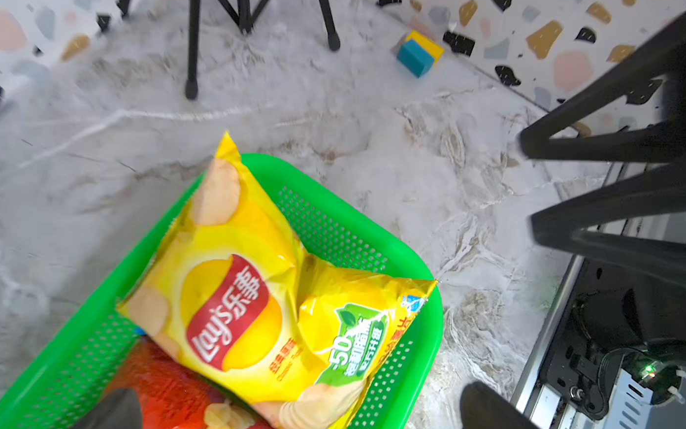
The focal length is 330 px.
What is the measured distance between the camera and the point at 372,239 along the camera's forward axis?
0.321 meters

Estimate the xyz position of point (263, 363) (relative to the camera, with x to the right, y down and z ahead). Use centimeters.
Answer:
(-5.6, 9.6, 22.4)

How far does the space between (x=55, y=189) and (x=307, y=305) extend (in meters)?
0.362

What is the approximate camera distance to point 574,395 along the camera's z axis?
39.9cm

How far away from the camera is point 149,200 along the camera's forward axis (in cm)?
38.2

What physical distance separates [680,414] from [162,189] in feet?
2.142

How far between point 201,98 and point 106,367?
0.332 meters

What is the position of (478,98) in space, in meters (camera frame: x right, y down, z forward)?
(0.204, -0.167, 0.543)

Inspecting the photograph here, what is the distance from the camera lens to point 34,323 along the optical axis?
311 mm

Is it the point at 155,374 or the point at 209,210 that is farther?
the point at 155,374

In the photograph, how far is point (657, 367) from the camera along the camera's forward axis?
441mm

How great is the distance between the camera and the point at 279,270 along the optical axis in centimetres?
22.5

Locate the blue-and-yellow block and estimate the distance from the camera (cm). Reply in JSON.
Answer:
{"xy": [420, 53], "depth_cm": 51.8}

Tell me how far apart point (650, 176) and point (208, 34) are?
53.9 centimetres

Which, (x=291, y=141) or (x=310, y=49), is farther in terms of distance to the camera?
(x=310, y=49)

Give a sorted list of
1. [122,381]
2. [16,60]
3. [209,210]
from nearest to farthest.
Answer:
[209,210], [122,381], [16,60]

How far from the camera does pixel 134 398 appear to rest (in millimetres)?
85

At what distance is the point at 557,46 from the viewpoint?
0.551 meters
